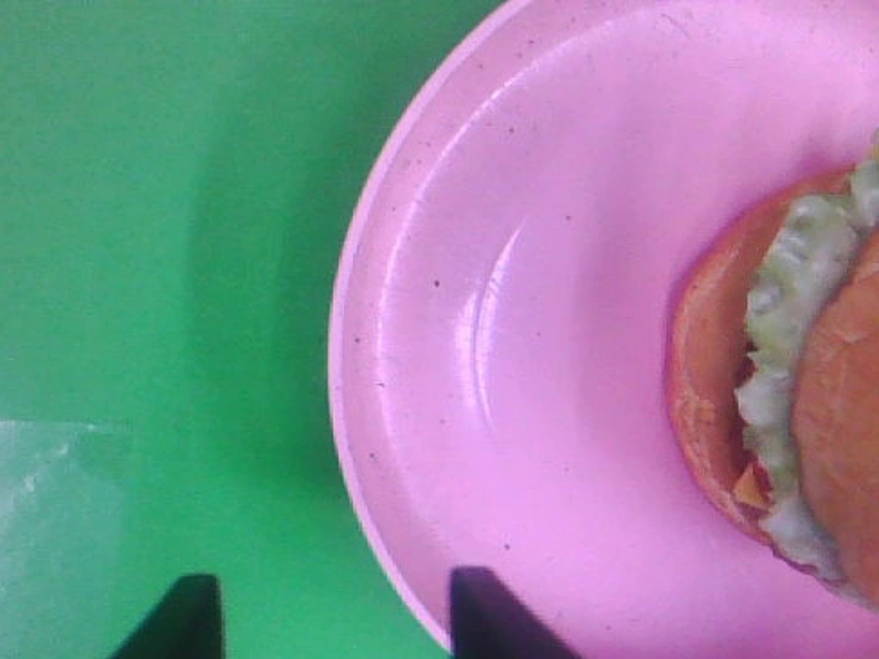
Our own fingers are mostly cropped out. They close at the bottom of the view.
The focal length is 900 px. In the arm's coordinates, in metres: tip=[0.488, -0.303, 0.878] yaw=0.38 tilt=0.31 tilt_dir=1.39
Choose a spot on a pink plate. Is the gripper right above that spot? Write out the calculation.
Pink plate: at (541, 361)
Going straight down, the gripper lands at: (238, 473)
Gap right in the image ~ 0.077 m
Gap up in the image ~ 0.031 m
Image right, in the arm's axes = (cos(yaw), sin(yaw)) = (cos(0.38), sin(0.38)) = (0.929, 0.371)
Image up, in the arm's axes = (-sin(yaw), cos(yaw)) = (-0.371, 0.929)
Move = gap right * image right + gap up * image up = 0.077 * (0.929, 0.371) + 0.031 * (-0.371, 0.929) = (0.060, 0.057) m
Target = tip + move = (0.488, -0.303) + (0.060, 0.057) = (0.548, -0.246) m
Length of the move = sqrt(0.060**2 + 0.057**2) = 0.083 m
Lined up (within 0.02 m)? 0.083 >= 0.02, so no
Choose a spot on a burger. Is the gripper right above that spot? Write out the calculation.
Burger: at (829, 398)
Going straight down, the gripper lands at: (238, 473)
Gap right in the image ~ 0.115 m
Gap up in the image ~ 0.025 m
Image right, in the arm's axes = (cos(yaw), sin(yaw)) = (cos(0.38), sin(0.38)) = (0.929, 0.371)
Image up, in the arm's axes = (-sin(yaw), cos(yaw)) = (-0.371, 0.929)
Move = gap right * image right + gap up * image up = 0.115 * (0.929, 0.371) + 0.025 * (-0.371, 0.929) = (0.098, 0.066) m
Target = tip + move = (0.488, -0.303) + (0.098, 0.066) = (0.586, -0.237) m
Length of the move = sqrt(0.098**2 + 0.066**2) = 0.118 m
Lined up (within 0.02 m)? 0.118 >= 0.02, so no
